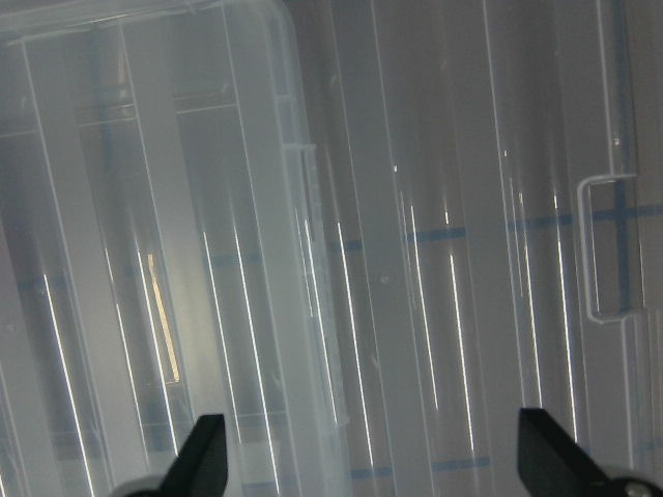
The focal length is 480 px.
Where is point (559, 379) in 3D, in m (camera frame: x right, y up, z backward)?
(0.229, -0.131, -0.485)

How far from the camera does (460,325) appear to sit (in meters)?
0.480

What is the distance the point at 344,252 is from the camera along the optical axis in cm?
47.2

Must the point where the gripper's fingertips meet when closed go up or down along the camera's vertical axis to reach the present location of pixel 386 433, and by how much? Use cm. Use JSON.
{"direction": "down", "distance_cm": 13.3}

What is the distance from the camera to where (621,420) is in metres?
0.489

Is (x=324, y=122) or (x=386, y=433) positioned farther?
(x=386, y=433)

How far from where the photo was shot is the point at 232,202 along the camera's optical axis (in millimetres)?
459

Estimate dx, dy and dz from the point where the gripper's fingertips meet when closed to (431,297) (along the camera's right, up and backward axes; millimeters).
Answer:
(85, 11, -316)

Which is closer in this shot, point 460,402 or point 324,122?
point 324,122

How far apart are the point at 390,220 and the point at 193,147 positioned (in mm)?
199

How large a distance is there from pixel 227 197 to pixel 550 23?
0.336 metres

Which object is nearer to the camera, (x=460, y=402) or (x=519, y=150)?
(x=519, y=150)

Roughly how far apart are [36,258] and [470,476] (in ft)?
1.627

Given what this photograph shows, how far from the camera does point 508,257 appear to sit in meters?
0.468

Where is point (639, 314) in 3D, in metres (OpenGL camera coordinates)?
(0.302, -0.063, -0.472)

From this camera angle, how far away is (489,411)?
493 mm

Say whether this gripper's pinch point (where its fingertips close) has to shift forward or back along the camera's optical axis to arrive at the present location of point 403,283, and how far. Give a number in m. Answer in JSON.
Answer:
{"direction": "forward", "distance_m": 0.315}

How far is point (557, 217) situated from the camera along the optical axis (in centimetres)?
46.1

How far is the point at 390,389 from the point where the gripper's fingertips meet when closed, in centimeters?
34.6

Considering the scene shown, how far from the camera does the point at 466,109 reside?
447 mm

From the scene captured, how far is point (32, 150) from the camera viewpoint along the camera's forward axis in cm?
45.8

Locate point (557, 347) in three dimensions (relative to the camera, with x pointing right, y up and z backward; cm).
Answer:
(22.5, -9.7, -48.0)

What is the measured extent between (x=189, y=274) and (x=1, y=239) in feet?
0.617

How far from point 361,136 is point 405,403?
0.273 meters

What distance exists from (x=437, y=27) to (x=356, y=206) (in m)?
0.178
